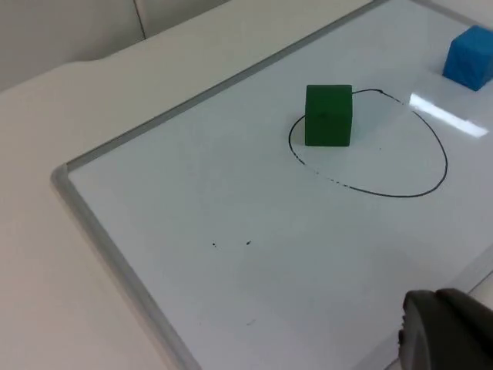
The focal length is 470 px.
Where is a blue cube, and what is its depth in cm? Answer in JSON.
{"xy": [470, 56], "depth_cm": 55.9}
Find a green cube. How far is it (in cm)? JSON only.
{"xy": [328, 116], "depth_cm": 50.6}
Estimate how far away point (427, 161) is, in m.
0.51
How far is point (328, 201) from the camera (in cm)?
48.6
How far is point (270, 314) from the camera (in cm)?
41.1
